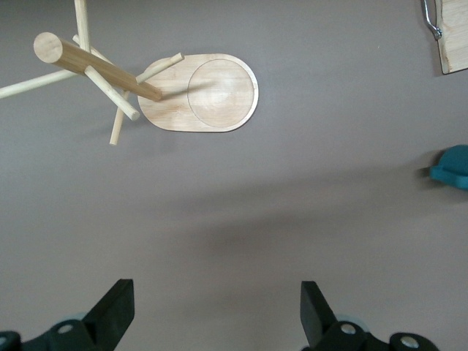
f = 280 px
> Could you estimate how far the rack @ 201,95 is from the fingertips of the gripper (inches)? A rough figure will do.
16
